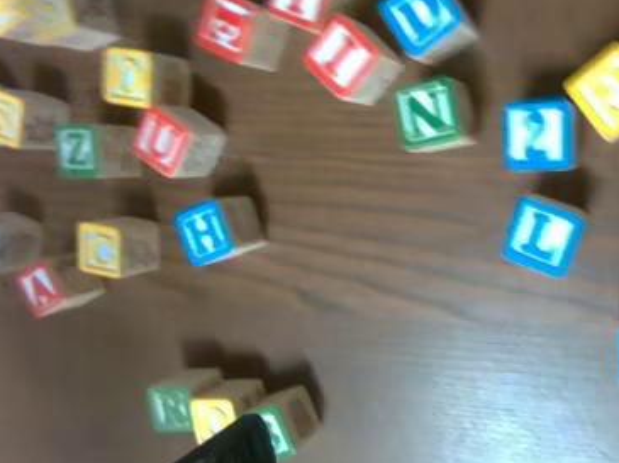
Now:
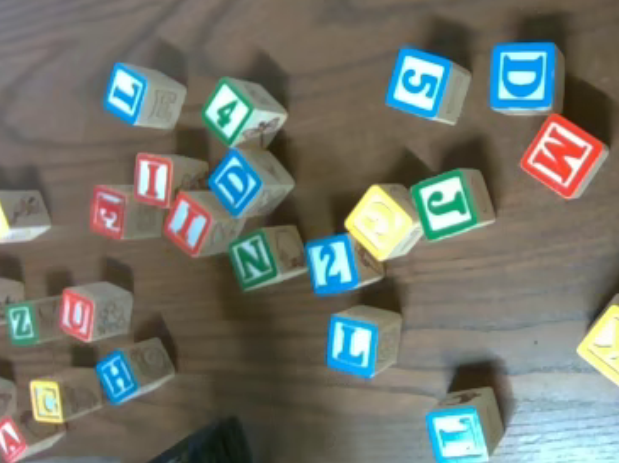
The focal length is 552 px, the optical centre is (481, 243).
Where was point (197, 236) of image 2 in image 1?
[352, 74]
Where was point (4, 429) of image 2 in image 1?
[34, 276]
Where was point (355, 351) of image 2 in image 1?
[544, 245]
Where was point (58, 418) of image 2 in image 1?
[113, 271]
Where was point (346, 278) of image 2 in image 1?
[555, 156]
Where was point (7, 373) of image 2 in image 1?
[32, 212]
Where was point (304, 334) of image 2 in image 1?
[450, 219]
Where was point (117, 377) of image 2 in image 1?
[204, 234]
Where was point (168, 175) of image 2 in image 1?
out of view
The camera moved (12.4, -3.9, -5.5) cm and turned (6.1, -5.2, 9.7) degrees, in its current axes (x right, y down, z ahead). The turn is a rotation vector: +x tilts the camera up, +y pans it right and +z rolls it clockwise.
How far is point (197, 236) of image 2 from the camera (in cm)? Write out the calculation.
Match in image 1: (352, 74)
Lens distortion: small
Corrected for the turn = (352, 74) rotated by (-6.1, 5.2, -9.7) degrees = (386, 157)
Shift in x = 386 - 197 = 189 px
Pixels from centre = 386 - 481 = -95 px
Depth = (focal length × move right - pixels from centre × move ahead) / shift = (552 × 12.4 - (-95) × (-5.5)) / 189 = (6844.8 - 522.5) / 189 = 6322.3 / 189 = 33.5 cm
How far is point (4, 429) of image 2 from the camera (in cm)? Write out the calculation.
Match in image 1: (34, 276)
Lens distortion: too large to triangulate
Estimated depth ≈ 40.9 cm
